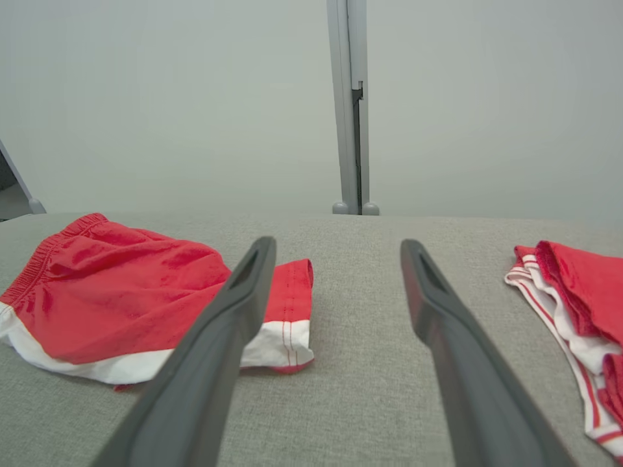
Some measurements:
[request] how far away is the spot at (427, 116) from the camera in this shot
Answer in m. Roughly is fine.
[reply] 0.60 metres
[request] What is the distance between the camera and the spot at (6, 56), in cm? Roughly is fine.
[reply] 79 centimetres
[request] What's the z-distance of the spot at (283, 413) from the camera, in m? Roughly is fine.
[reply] 0.20 metres
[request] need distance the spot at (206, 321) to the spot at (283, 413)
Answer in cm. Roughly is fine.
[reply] 16 centimetres
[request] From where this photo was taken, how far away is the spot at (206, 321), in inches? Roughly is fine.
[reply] 3 inches
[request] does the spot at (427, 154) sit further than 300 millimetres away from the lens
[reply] yes
